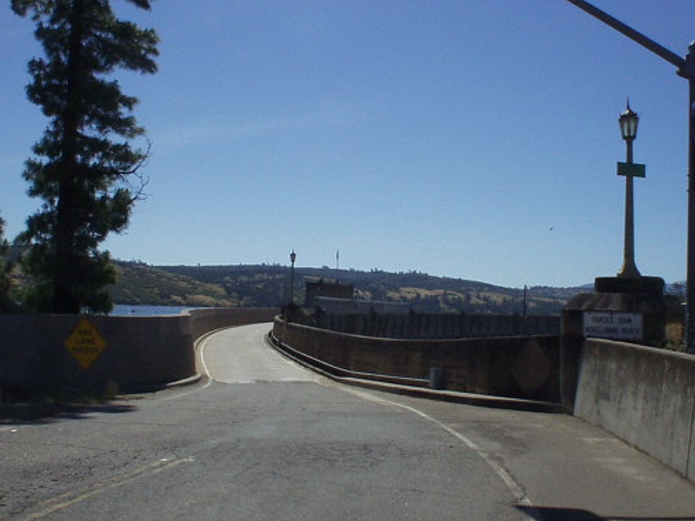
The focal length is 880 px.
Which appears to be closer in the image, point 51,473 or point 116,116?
point 51,473

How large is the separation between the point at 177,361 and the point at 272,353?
75.6ft

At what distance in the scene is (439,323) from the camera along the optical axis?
46.7 m

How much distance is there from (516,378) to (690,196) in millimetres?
7811

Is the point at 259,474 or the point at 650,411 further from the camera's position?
the point at 650,411

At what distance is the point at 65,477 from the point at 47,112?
20196 mm

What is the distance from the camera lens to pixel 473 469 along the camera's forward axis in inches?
410

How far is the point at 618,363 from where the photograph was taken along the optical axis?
13.2m

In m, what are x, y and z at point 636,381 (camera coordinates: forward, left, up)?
(12.11, -4.00, -1.67)

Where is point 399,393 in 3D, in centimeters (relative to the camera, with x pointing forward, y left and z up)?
(2447, -145, -372)

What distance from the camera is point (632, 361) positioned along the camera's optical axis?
1244 centimetres

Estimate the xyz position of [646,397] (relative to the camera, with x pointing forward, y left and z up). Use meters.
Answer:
(11.56, -3.95, -1.82)

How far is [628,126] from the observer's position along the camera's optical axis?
1813 centimetres

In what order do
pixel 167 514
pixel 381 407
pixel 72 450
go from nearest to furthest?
pixel 167 514 < pixel 72 450 < pixel 381 407

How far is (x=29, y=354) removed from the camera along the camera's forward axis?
21.7m

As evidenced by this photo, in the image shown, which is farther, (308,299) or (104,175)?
(308,299)

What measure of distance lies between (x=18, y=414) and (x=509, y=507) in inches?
426

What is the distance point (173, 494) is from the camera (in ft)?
27.6

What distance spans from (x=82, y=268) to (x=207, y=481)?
19902 millimetres

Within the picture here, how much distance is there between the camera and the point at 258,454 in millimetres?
10982

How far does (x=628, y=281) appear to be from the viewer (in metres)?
18.8

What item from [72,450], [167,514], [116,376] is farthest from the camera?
[116,376]

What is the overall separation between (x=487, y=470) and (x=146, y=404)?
34.9ft
